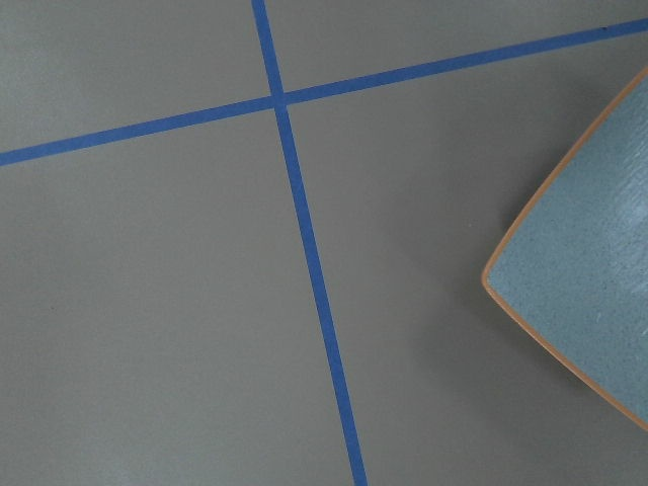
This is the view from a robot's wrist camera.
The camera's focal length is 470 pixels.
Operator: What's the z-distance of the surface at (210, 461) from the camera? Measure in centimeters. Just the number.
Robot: 37.0
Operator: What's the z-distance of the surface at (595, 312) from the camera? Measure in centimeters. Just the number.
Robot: 32.4
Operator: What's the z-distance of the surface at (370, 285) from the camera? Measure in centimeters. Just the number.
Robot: 37.2
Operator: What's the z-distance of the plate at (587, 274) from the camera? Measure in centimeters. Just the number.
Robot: 32.6
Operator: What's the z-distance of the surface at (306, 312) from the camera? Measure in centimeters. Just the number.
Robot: 37.1
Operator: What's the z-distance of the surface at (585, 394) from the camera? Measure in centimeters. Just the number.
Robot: 37.2
